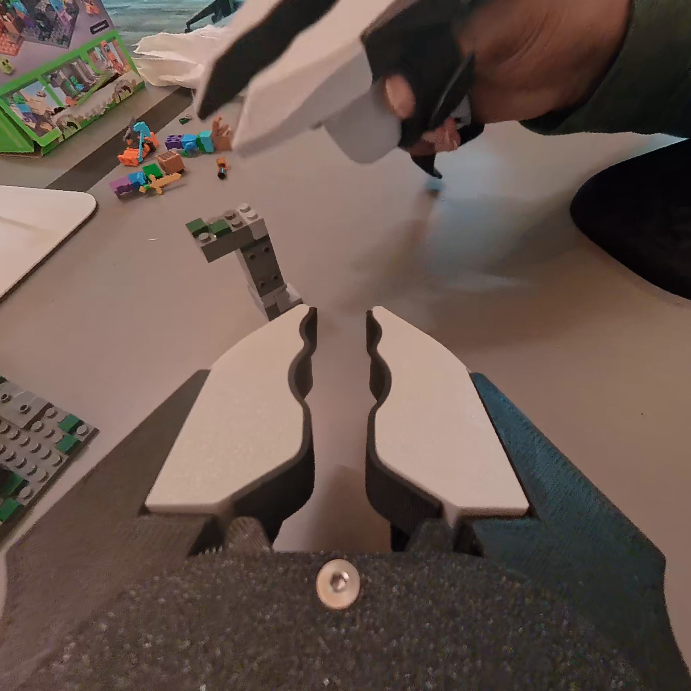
**What is the distance between the point at (380, 590) and the lego box @ (9, 33), measured point to point (centimetres)? Tell me briefly.**
approx 53.4 cm

**Say the depth of the lego box @ (9, 33). In centimetres, please. Tell me briefly.**
Roughly 32.8 cm.

**For this image, is the point at (78, 513) less than 3 cm away from the camera?**
no

**From this vantage point, how far off is the point at (273, 493) (centimetres)? Tell me briefly.**
6.8 cm, roughly.

